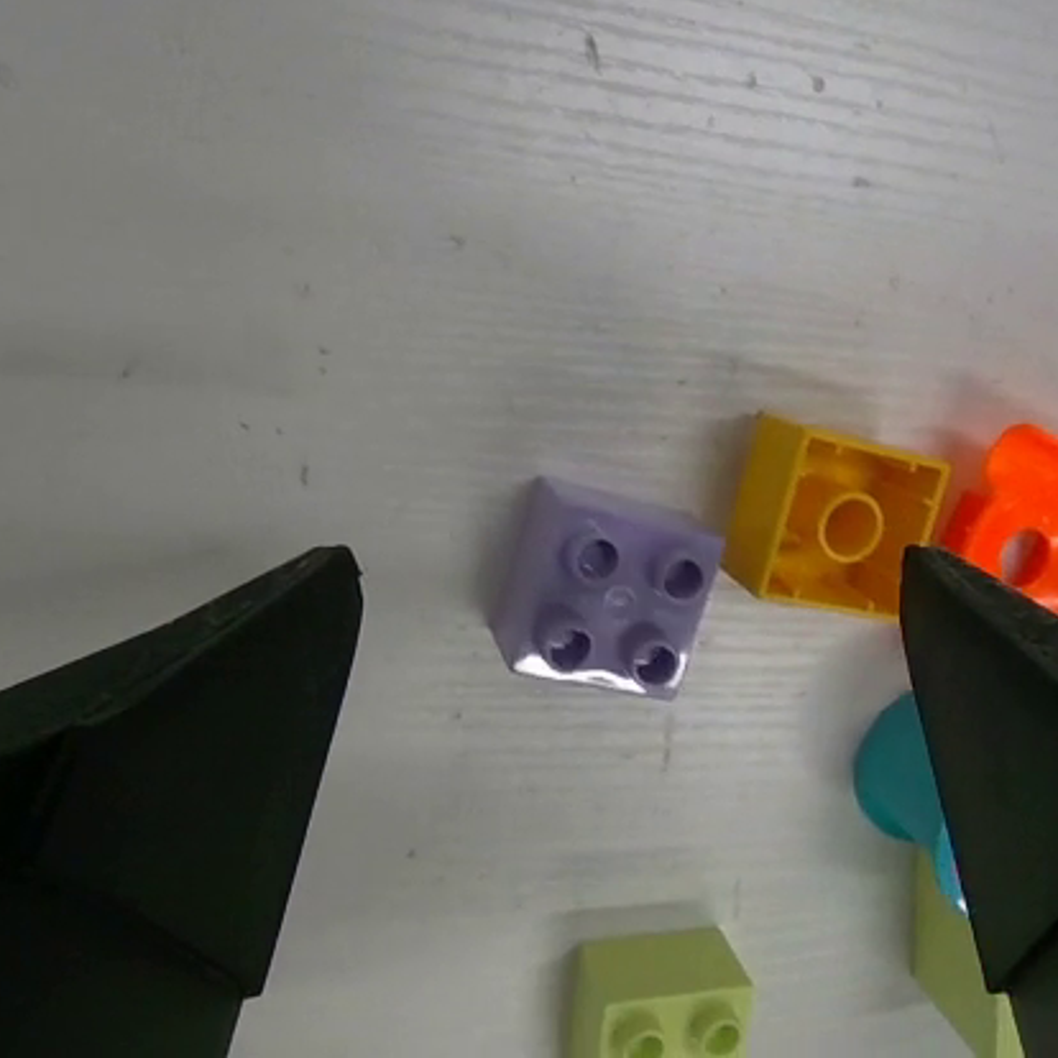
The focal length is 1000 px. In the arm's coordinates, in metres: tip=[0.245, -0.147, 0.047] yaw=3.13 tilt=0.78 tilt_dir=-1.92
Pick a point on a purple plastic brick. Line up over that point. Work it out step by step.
Purple plastic brick: pixel (599, 609)
Going straight down, the gripper lands at: (593, 541)
Gap right in the image ≈ 0.002 m
Gap up in the image ≈ -0.013 m
Image right, in the arm's axes = (cos(yaw), sin(yaw)) = (cos(3.13), sin(3.13)) = (-1.000, 0.012)
Image up, in the arm's axes = (-sin(yaw), cos(yaw)) = (-0.012, -1.000)
Move = gap right × image right + gap up × image up = 0.002 × (-1.000, 0.012) + (-0.013) × (-0.012, -1.000) = (-0.002, 0.013) m
New position = tip + move = (0.245, -0.147) + (-0.002, 0.013) = (0.243, -0.134) m
Length of the move = √((-0.002)² + 0.013²) = 0.013 m
Lined up before moving (within 0.02 m)? 0.013 < 0.02, so yes
